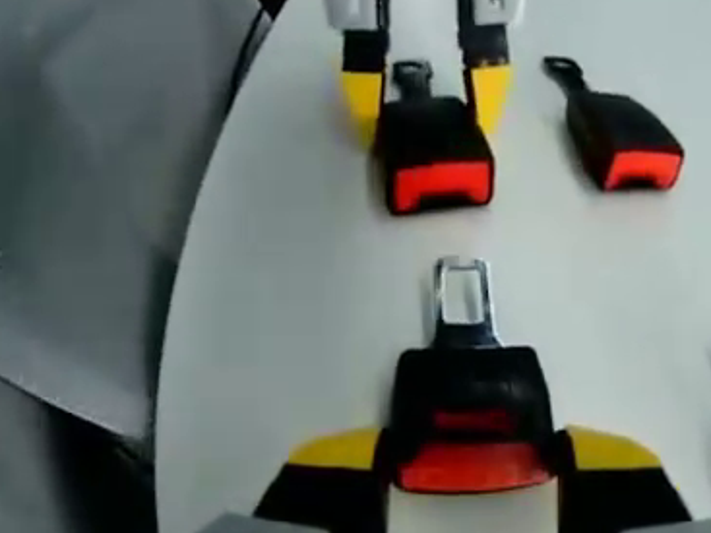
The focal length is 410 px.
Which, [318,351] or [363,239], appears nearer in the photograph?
[318,351]

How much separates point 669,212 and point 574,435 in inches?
6.00

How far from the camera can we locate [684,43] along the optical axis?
11.79 inches

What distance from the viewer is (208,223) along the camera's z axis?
0.21 metres

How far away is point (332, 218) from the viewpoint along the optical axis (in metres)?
0.20

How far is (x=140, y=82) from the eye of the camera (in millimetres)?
228

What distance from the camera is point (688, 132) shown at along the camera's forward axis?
206 mm

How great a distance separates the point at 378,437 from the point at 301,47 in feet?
1.10

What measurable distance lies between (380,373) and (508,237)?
0.08 m

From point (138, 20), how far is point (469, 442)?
0.32 m

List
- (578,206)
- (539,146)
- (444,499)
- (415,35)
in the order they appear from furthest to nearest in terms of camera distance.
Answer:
(415,35) → (539,146) → (578,206) → (444,499)

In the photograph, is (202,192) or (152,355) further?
(202,192)

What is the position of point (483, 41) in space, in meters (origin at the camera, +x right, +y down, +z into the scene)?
(0.057, -0.109, 0.170)

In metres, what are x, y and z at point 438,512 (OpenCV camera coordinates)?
(0.023, 0.082, 0.117)

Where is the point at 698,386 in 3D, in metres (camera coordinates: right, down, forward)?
(0.133, 0.052, 0.117)

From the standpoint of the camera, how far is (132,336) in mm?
179

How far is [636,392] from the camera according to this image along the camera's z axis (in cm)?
12.4

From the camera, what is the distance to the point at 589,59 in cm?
27.4

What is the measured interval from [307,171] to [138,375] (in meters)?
0.14

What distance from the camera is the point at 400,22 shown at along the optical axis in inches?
13.56

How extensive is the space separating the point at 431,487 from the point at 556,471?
37 millimetres

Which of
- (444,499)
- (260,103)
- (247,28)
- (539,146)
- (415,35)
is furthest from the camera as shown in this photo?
(247,28)

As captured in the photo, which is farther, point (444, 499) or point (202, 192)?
point (202, 192)
